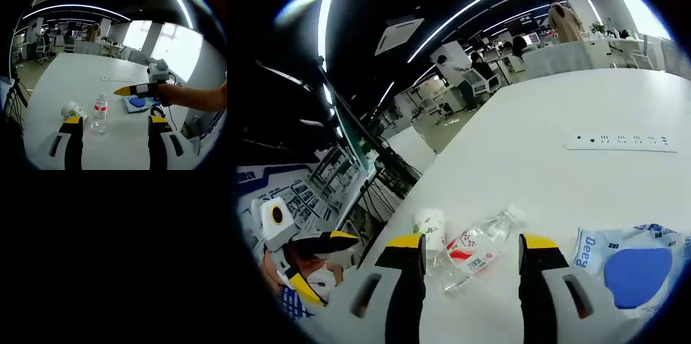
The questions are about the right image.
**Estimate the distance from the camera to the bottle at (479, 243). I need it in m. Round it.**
0.17 m

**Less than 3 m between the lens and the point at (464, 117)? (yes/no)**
no

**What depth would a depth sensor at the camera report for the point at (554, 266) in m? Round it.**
0.06 m

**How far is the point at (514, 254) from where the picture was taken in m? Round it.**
0.18 m

